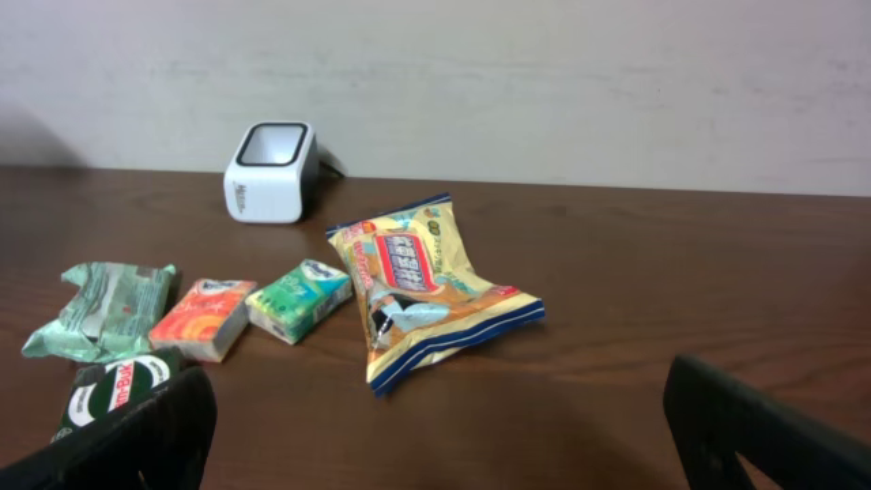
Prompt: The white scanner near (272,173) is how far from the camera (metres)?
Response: Estimated at 0.483 metres.

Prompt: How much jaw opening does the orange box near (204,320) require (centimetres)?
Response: About 5.7 centimetres.

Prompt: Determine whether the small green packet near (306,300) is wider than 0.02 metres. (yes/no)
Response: yes

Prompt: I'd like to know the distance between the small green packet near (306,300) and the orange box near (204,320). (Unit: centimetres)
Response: I'd say 7.3 centimetres.

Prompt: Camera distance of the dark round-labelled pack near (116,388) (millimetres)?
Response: Depth: 277 millimetres.

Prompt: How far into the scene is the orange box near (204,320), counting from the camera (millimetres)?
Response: Close to 321 millimetres.

